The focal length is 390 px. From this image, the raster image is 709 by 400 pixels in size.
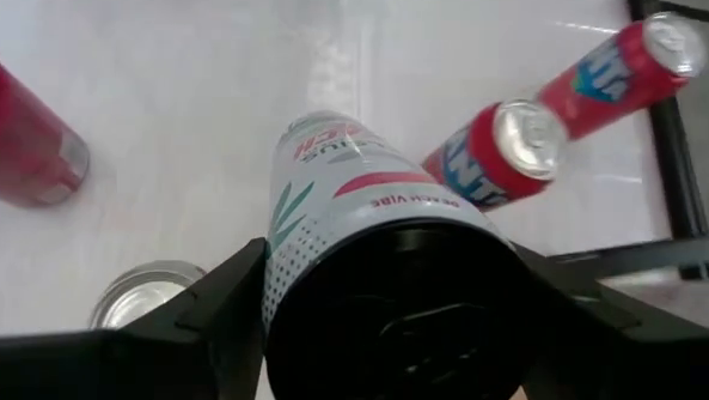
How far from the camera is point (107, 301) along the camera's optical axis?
0.165 meters

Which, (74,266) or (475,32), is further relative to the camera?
(475,32)

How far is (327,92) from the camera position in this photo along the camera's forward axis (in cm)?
36.0

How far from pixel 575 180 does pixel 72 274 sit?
457 mm

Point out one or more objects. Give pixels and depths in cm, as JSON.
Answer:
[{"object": "white canned beverage", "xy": [346, 198], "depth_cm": 8.3}]

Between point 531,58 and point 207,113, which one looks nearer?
point 207,113

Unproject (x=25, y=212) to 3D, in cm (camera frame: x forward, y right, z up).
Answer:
(27.4, -24.0, -0.9)

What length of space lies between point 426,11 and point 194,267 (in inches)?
14.09

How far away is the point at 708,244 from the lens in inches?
7.27

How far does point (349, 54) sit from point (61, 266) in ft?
0.981

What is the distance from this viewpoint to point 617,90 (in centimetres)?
31.7

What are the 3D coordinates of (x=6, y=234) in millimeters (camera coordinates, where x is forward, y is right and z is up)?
(268, -249, -24)

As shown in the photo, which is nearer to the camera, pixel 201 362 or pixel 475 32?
pixel 201 362

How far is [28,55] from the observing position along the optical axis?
0.300 meters

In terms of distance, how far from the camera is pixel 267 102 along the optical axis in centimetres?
34.3

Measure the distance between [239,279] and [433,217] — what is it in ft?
0.135

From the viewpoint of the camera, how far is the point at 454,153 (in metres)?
0.277

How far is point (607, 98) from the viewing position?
1.072ft
